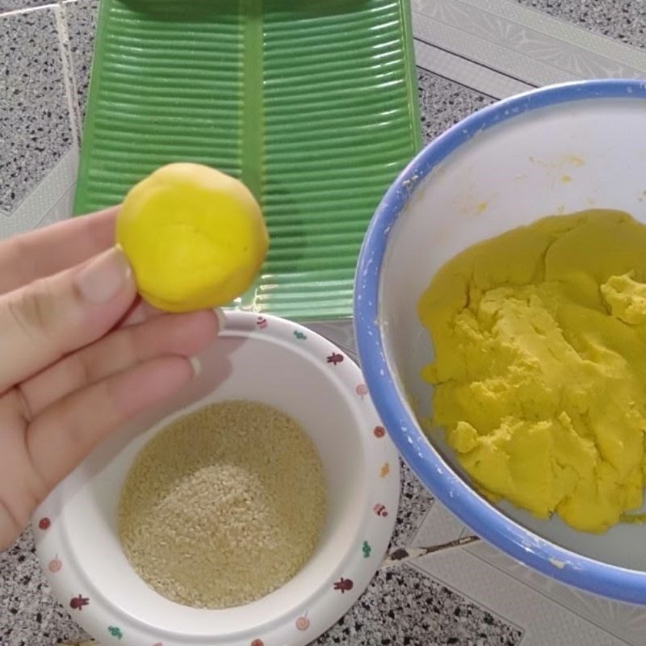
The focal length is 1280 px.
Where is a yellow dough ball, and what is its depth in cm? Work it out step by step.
Position in the image: (192, 237)
Opposite edges: (136, 184), (245, 289)
Size in pixels = √((245 − 136)² + (289 − 184)²) = 151 px
Real size ≈ 4.0 cm
Depth = focal length × real size ÷ size in pixels = 1280 × 4.0 ÷ 151 = 33.9 cm
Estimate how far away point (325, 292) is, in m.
0.436
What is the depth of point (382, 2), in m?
0.492
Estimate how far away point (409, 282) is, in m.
0.375
